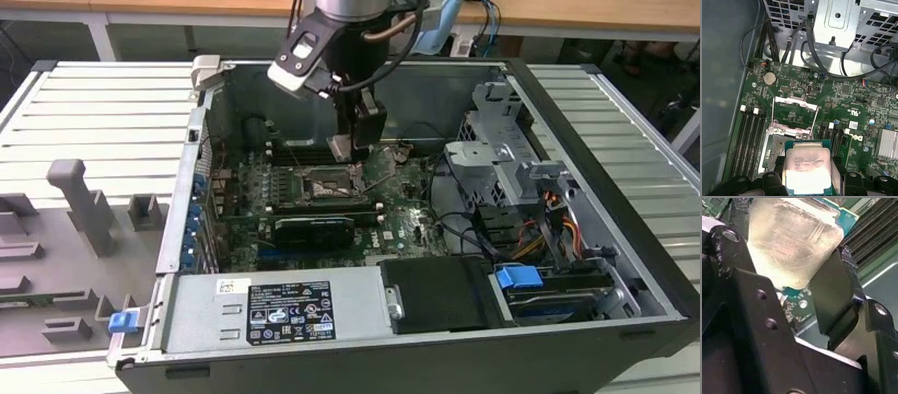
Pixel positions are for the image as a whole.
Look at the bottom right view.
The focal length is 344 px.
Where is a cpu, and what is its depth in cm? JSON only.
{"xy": [792, 228], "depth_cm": 14.4}
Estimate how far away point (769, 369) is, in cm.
6.6
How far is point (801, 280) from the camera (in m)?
0.160
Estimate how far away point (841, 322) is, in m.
0.126
